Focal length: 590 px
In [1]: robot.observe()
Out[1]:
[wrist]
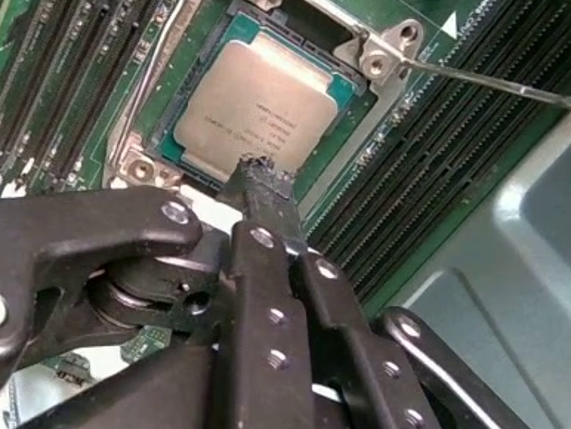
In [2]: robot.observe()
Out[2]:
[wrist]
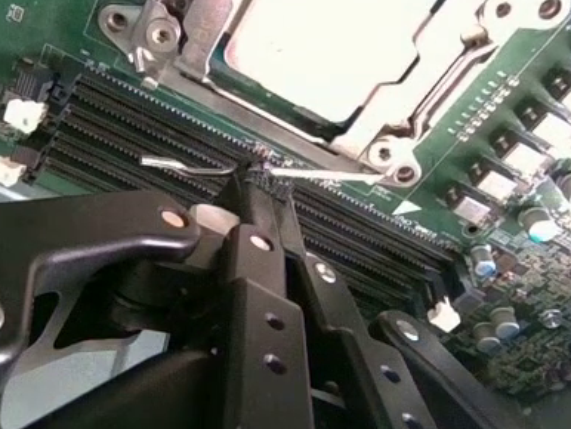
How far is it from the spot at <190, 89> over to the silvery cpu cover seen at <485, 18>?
7.7 centimeters.
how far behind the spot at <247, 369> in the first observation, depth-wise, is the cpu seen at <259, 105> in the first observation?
11.0 centimeters.
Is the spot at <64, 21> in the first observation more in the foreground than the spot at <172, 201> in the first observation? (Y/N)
N.
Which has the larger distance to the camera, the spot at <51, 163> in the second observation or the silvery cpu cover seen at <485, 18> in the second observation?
The spot at <51, 163> in the second observation.
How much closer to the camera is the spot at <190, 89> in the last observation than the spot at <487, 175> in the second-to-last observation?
5.7 centimeters.
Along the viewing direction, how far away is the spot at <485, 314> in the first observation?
20.1 centimeters.
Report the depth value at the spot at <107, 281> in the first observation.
10.6 centimeters.
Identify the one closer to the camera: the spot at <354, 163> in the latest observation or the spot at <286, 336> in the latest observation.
The spot at <286, 336> in the latest observation.
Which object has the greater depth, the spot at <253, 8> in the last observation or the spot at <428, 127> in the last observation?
The spot at <428, 127> in the last observation.
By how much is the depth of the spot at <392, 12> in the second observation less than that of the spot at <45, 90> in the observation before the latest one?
3.5 centimeters.
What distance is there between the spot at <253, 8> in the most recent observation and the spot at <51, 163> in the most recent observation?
7.8 centimeters.
